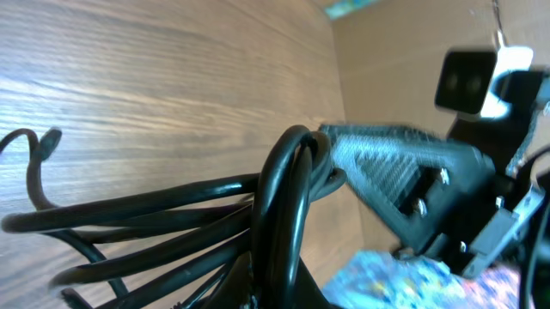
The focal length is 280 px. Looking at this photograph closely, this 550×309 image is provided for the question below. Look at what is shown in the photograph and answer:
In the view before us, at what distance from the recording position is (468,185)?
6.12 inches

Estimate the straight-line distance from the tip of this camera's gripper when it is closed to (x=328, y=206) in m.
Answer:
0.69

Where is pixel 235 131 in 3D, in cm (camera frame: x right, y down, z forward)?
(-7.3, -4.1, 50.2)

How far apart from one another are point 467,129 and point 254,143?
393 millimetres

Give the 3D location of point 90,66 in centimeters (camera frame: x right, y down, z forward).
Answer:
(-21.3, -10.2, 31.8)

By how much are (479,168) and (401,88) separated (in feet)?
2.54

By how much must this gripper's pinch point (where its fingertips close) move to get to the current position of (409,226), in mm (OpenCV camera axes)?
(77, 7, 63)

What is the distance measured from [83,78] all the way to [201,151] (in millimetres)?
178

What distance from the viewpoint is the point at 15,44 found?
0.875ft

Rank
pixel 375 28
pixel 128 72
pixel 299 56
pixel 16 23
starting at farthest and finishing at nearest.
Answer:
pixel 375 28
pixel 299 56
pixel 128 72
pixel 16 23

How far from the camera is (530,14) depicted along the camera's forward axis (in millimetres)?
672

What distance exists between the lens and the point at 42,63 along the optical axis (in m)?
0.28

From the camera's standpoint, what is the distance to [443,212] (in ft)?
0.52

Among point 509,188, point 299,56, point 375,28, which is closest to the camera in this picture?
point 509,188

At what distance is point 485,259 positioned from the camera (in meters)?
0.15

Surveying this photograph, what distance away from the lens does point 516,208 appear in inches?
5.95

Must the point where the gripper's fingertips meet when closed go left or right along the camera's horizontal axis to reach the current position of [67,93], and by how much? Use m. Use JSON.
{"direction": "left", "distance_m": 0.222}

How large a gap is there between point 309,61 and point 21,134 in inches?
26.42

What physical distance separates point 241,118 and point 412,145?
0.40 m

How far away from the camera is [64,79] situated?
296mm

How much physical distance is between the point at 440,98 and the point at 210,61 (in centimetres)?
37.9

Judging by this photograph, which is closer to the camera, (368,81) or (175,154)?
(175,154)

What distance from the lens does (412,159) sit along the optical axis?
0.493 ft

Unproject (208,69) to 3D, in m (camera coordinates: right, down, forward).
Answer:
(-0.113, -0.143, 0.468)

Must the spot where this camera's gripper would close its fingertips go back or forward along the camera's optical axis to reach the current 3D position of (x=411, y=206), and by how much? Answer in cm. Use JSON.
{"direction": "forward", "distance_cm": 6.3}

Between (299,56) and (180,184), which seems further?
(299,56)

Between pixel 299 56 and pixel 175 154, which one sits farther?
pixel 299 56
